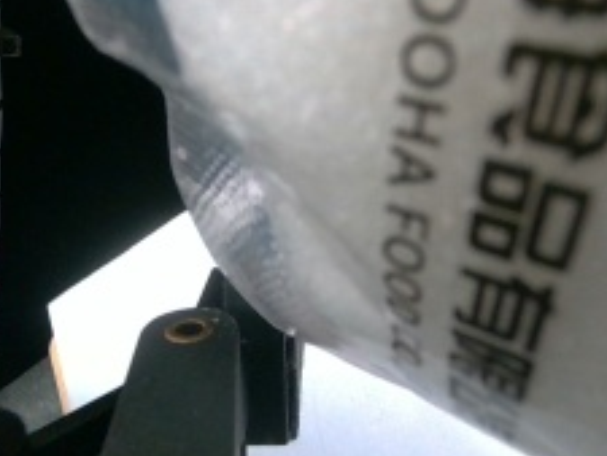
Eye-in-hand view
Q: Let me know the depth of pixel (130,273). Give it in mm. Roughly is fine.
A: 401
Q: Looking at this photo, is pixel (103,333) or pixel (4,371) farther from where the picture was taken?
A: pixel (4,371)
Q: Need the farther of pixel (203,271) and pixel (489,441) from the camera.
A: pixel (203,271)
